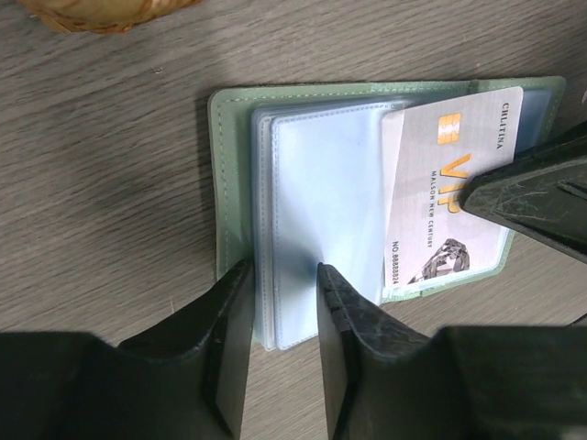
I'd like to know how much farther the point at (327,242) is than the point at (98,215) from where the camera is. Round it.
~3 cm
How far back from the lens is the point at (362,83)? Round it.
~14 cm
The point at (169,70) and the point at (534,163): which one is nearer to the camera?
the point at (169,70)
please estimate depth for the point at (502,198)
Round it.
~16 cm
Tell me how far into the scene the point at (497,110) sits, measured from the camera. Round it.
~16 cm
